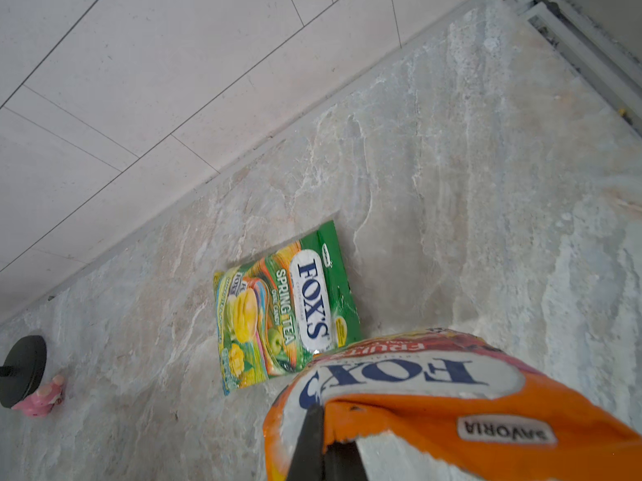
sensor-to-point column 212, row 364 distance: 33 centimeters
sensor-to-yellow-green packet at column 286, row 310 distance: 28 centimeters
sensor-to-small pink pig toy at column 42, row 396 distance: 41 centimeters
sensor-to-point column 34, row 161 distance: 34 centimeters
